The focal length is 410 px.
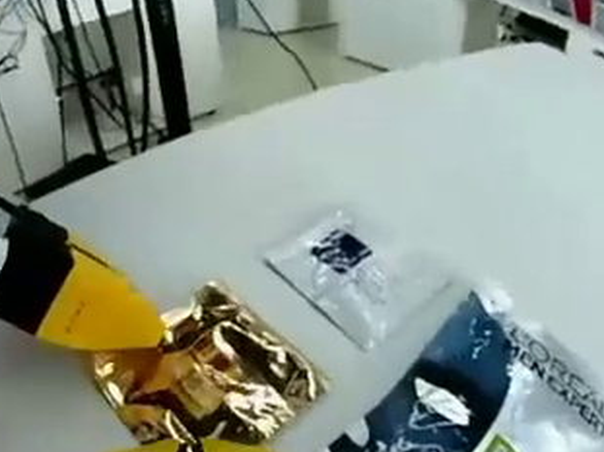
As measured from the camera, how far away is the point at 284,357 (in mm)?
144

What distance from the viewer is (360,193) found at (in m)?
0.230

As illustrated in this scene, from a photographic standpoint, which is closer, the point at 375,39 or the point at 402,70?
the point at 402,70

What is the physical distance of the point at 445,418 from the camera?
126mm

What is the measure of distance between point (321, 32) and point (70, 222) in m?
3.633

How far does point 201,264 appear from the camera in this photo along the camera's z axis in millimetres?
179

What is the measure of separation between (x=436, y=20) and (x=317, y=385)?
2589 mm

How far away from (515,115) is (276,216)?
0.299 metres

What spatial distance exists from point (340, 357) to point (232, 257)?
69 mm

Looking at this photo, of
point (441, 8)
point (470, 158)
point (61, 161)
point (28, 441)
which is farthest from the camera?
point (441, 8)

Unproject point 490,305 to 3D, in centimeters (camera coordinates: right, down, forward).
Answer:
(8.6, 3.2, 16.8)

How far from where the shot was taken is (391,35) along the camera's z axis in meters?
2.460

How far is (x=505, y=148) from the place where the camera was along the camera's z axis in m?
0.301

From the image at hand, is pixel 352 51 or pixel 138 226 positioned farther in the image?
pixel 352 51

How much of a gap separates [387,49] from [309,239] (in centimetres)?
269.2

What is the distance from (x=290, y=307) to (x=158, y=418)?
6.8 centimetres

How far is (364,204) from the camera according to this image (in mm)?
222

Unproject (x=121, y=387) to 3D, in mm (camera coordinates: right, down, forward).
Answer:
(-62, 57, 126)

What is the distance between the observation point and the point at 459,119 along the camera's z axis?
33.3 cm

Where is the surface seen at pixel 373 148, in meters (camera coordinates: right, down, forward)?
(0.050, -0.052, 0.273)

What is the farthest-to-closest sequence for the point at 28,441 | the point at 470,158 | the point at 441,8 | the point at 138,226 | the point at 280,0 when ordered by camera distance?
the point at 280,0
the point at 441,8
the point at 470,158
the point at 138,226
the point at 28,441

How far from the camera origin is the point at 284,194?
0.224 m
